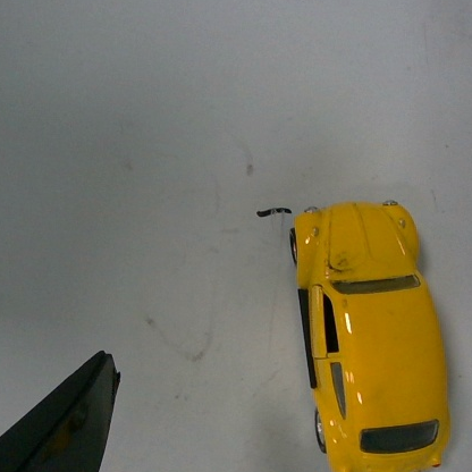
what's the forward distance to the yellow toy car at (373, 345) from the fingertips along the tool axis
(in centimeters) approx. 3 cm
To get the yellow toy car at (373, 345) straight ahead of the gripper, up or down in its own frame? down
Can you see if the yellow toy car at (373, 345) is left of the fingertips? no
